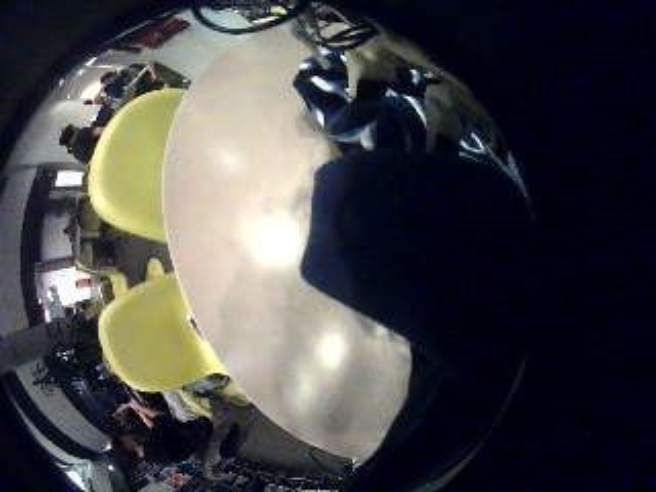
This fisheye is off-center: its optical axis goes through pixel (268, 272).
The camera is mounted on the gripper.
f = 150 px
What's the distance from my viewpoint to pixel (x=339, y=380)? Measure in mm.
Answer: 98 mm
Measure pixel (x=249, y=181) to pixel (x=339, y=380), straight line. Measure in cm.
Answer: 16.8 cm
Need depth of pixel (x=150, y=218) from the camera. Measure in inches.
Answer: 9.7 in
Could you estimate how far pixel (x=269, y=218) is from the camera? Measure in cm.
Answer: 10.2 cm
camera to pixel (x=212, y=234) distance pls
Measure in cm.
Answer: 12.3 cm
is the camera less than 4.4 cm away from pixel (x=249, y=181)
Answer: no
